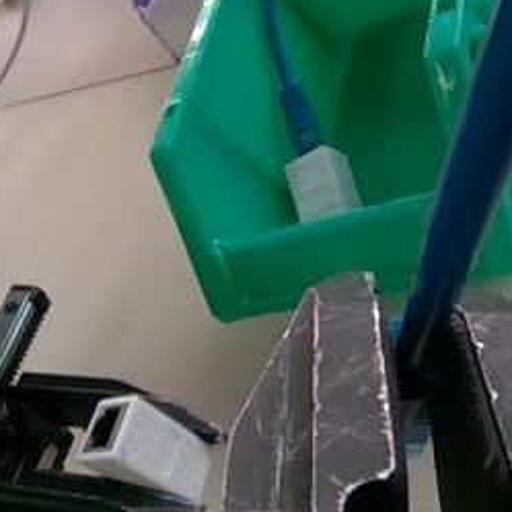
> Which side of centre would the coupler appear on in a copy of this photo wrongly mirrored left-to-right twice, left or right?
left
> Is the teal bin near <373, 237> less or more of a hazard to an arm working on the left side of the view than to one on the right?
less
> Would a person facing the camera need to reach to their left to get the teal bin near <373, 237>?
yes
